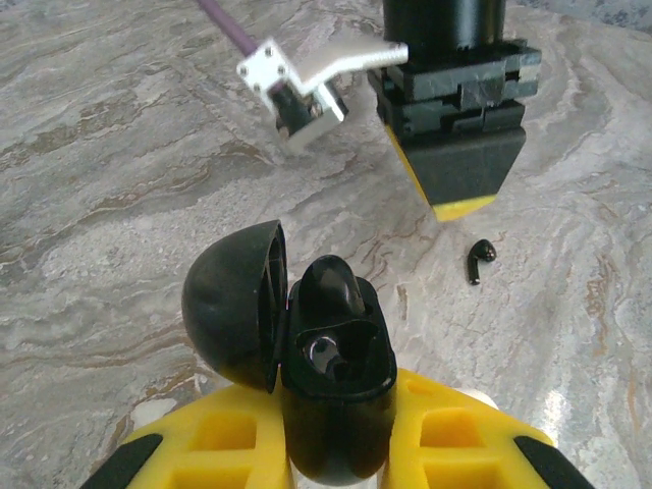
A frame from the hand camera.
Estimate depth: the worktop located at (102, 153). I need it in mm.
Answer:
305 millimetres or so.
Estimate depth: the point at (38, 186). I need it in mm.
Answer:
282 millimetres or so.
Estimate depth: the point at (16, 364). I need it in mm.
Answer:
208 millimetres or so.
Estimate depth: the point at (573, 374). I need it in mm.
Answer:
220 millimetres or so.
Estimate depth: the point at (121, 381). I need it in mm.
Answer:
206 millimetres or so.
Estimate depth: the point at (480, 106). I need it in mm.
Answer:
179 millimetres or so.
